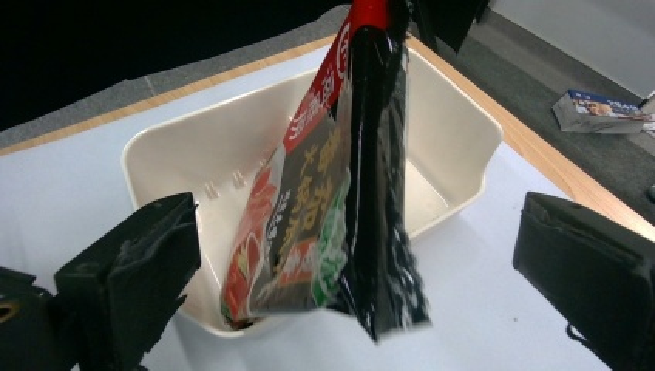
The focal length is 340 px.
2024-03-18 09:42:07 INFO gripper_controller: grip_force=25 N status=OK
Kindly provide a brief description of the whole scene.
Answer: A glossy food package in red and black is positioned over an open, off-white container on a table with a pale surface and a wood-coloured edge. Dark gripper fingers are visible on the left and right sides of the view. Beyond the table, a printed box rests on a grey floor.
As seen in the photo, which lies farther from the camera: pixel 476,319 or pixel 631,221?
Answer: Pixel 631,221
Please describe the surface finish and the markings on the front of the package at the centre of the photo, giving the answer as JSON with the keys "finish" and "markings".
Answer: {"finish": "glossy", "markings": "printed East Asian characters and a picture of food"}
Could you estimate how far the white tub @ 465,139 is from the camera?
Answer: Around 262 mm
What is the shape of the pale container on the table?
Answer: It is roughly rectangular with rounded corners and an open top.
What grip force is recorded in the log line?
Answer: 25 N
